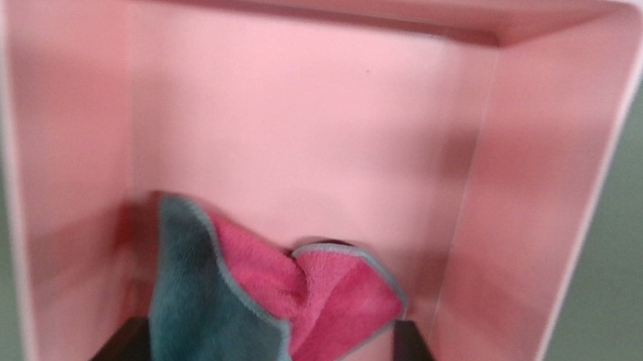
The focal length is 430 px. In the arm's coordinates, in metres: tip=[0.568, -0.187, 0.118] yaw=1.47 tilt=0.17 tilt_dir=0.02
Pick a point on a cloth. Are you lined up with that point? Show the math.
Cloth: pixel (237, 319)
Going straight down, the gripper lands at: (282, 215)
Offset right in the picture ≈ -0.028 m
Offset up in the picture ≈ -0.053 m
Picture right, in the arm's axes = (cos(yaw), sin(yaw)) = (cos(1.47), sin(1.47)) = (0.101, 0.995)
Picture up, in the arm's axes = (-sin(yaw), cos(yaw)) = (-0.995, 0.101)
Move = offset right × picture right + offset up × picture up = -0.028 × (0.101, 0.995) + (-0.053) × (-0.995, 0.101) = (0.050, -0.033) m
New position = tip + move = (0.568, -0.187) + (0.050, -0.033) = (0.618, -0.220) m
Distance to move = √(0.050² + (-0.033)²) = 0.060 m
Lined up (within 0.02 m)? 0.060 ≥ 0.02, so no
